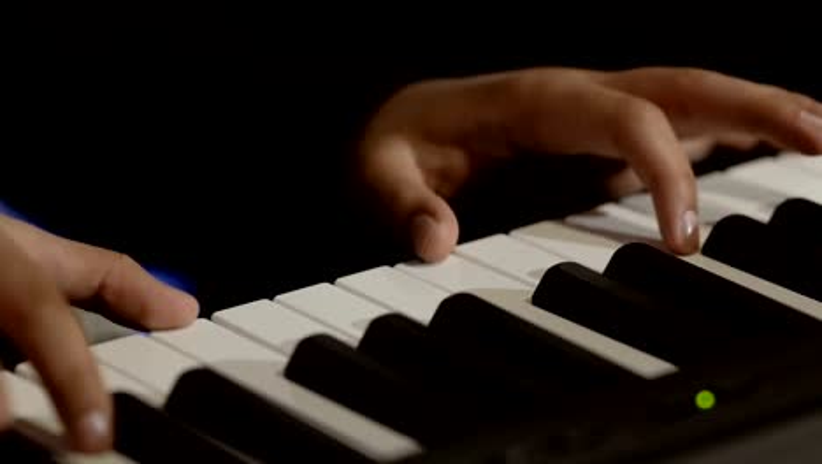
**Estimate the distance from the camera to the black key located at (522, 348). Measure in m. Answer in a sentence.**
In camera coordinates, the black key located at (522, 348) has a depth of 0.93 m.

**At what distance from the camera does the white key located at (578, 334) appear? Measure in m. Answer in a sentence.**
Seen from the camera, the white key located at (578, 334) lies at a depth of 0.95 m.

**What's the 3D distance the piano key located at (524, 308) to the black key located at (522, 348)? Measure in m. Answer in a sentence.**
From the piano key located at (524, 308) to the black key located at (522, 348) it is 0.05 m.

**Could you check if the piano key located at (524, 308) is closer to the camera than 1.6 m? Write 1 for yes and 0 for no.**
1

**What's the z-distance of the point at (661, 16) from the camera? Measure in m. Answer in a sentence.**
The point at (661, 16) has a depth from the camera of 1.47 m.

**The point at (181, 252) is how far from the camera? Measure in m. Answer in a sentence.**
The point at (181, 252) lies at roughly 1.32 m from the camera.

**Camera distance of the point at (69, 32)? Measure in m. Answer in a sentence.**
The picture puts the point at (69, 32) at a depth of 1.27 m.

**depth from camera for the point at (125, 64)
Measure in m. Answer in a sentence.**
From where the picture was taken, the point at (125, 64) is about 1.31 m away.

